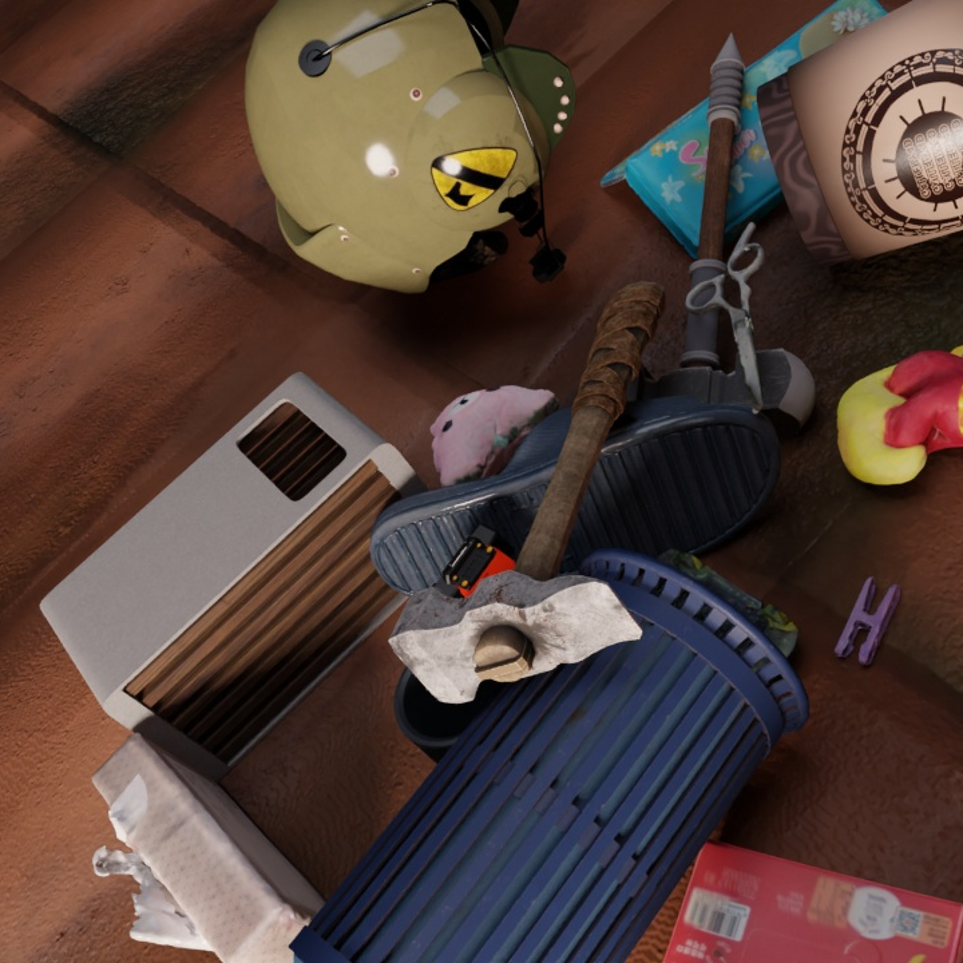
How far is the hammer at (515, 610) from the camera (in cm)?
65.4
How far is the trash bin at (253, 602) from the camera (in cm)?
80.6
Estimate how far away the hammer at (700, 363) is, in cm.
84.0
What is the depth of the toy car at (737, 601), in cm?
69.9
